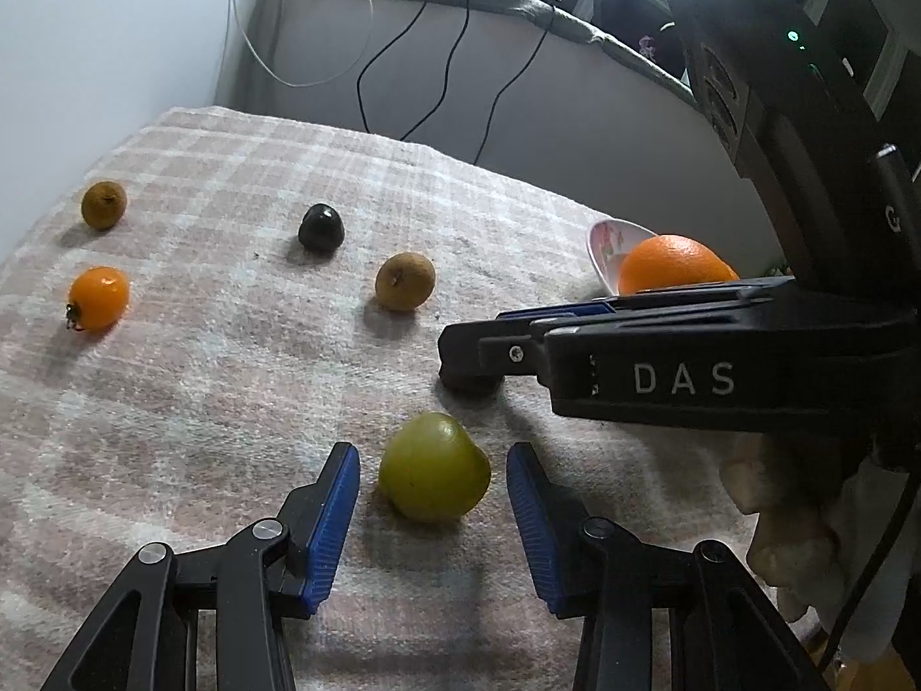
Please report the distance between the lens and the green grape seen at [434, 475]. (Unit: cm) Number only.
11.0
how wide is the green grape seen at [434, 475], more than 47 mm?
No
